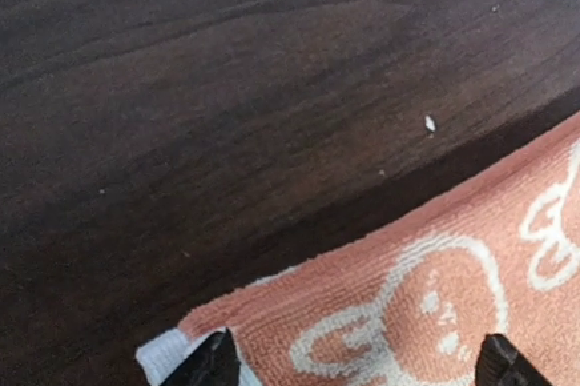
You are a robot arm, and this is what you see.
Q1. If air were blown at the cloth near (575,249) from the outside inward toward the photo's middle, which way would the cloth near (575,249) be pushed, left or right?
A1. Left

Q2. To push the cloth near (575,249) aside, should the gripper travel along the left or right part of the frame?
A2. Right

